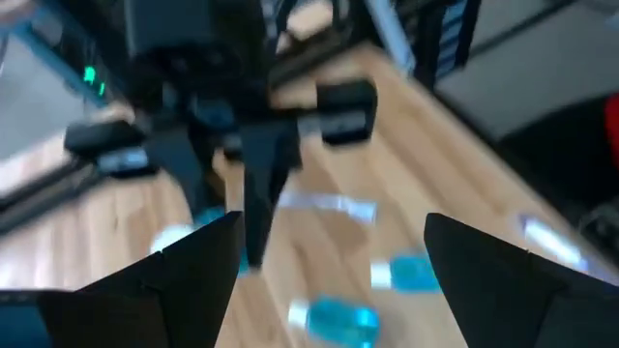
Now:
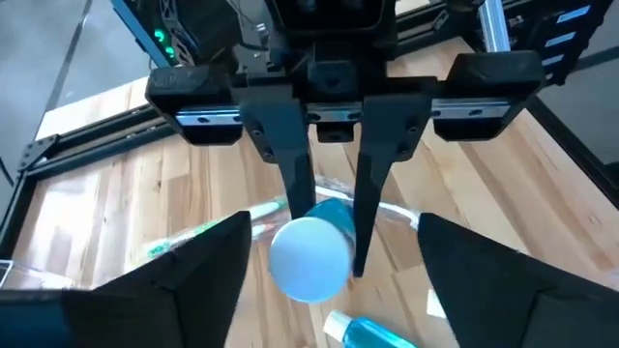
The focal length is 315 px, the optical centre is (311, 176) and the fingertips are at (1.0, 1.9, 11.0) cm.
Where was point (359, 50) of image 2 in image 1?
[234, 92]
